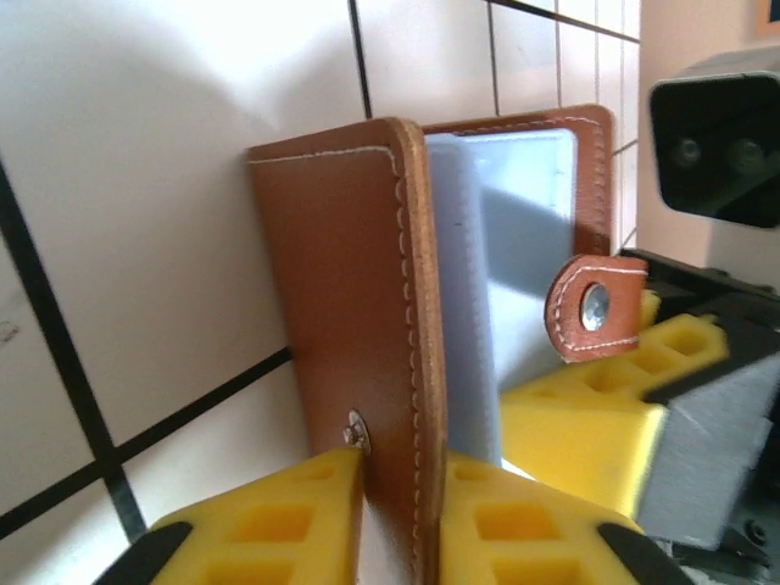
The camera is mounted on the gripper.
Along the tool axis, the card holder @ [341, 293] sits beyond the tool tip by 1 cm.
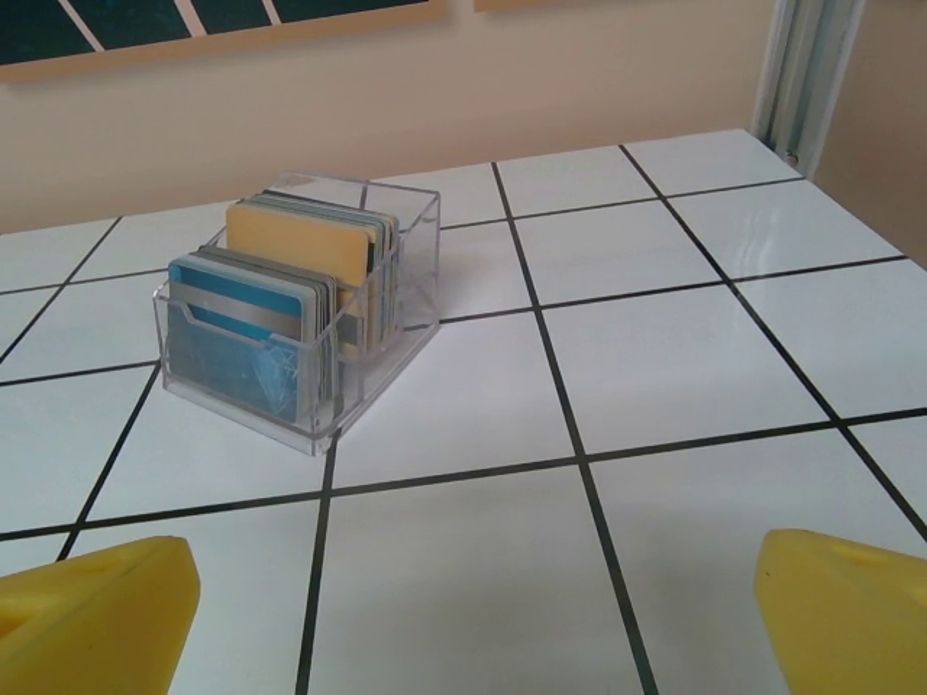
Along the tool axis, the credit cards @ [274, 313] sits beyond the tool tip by 15 cm.
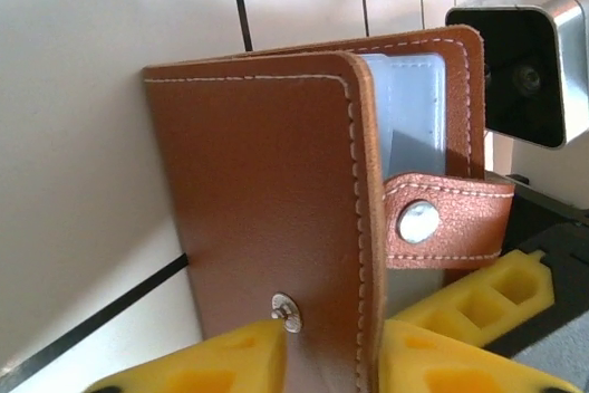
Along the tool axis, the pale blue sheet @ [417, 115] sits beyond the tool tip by 2 cm.
